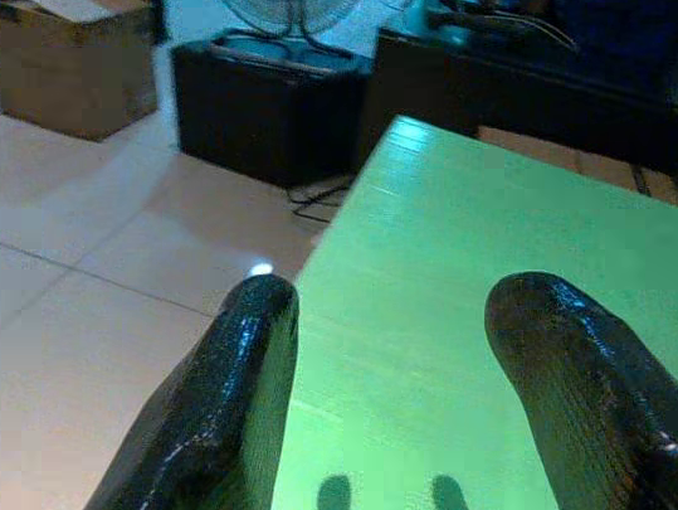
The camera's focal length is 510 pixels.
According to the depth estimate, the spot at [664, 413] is 6 cm from the camera.
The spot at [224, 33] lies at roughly 127 cm from the camera.
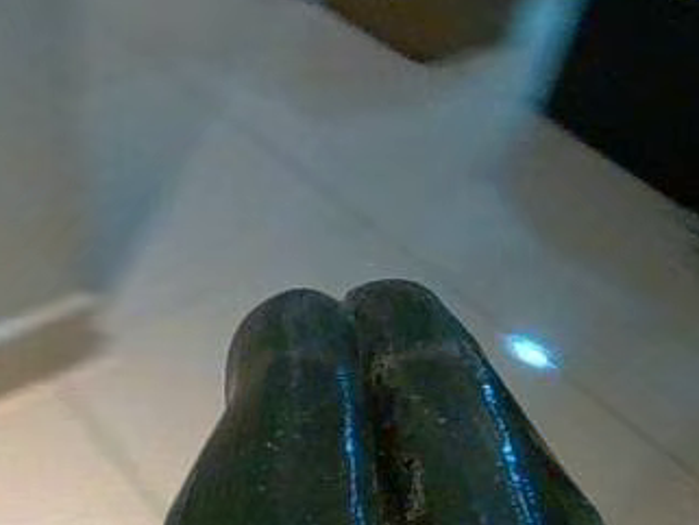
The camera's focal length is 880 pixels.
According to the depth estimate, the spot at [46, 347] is 91 cm from the camera.
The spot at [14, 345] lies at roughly 88 cm from the camera.
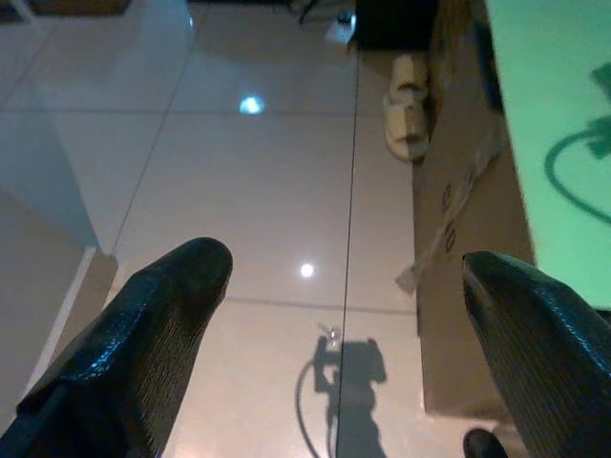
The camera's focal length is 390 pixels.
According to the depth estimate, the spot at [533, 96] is 28 cm from the camera.
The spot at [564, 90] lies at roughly 28 cm from the camera.
